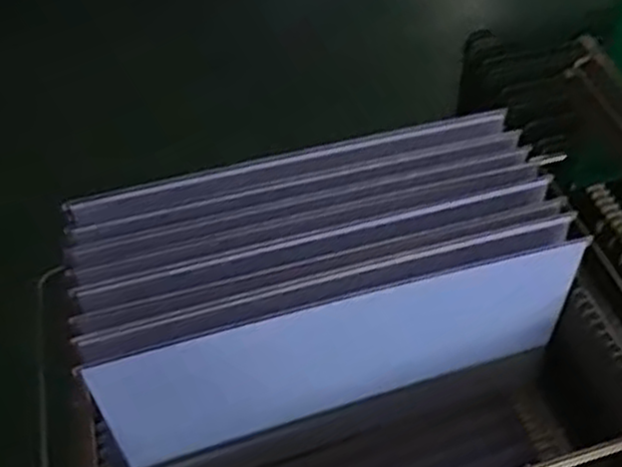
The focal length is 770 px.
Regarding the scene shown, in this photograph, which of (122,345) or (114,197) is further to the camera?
(114,197)

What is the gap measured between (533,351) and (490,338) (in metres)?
0.079

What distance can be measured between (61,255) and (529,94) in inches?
27.98

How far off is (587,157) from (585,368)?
1.004 ft

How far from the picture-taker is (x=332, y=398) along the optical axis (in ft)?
2.698

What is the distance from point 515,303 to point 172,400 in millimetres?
352

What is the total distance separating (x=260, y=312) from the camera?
0.690m

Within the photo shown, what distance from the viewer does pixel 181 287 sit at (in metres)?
0.702

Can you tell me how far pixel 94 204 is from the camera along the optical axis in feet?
2.541

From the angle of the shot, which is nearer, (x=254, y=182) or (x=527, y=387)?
(x=254, y=182)

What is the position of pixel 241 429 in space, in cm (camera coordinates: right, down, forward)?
(-7.0, 20.2, 81.0)

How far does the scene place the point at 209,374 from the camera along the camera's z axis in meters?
0.725

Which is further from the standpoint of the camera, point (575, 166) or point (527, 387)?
point (575, 166)

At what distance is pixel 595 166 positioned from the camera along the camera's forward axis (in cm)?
100.0

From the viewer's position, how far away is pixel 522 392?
2.910ft

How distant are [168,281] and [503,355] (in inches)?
15.18

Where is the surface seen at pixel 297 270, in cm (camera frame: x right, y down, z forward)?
(-1.1, 3.4, 71.2)

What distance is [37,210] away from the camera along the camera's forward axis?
77.4 centimetres

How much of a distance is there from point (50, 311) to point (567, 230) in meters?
0.490

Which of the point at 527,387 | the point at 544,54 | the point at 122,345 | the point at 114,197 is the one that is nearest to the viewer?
the point at 122,345

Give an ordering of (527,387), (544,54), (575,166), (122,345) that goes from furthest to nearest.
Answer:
1. (544,54)
2. (575,166)
3. (527,387)
4. (122,345)

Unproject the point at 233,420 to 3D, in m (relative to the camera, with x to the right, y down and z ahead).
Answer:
(-0.077, 0.189, 0.796)

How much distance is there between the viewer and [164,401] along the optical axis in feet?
2.406
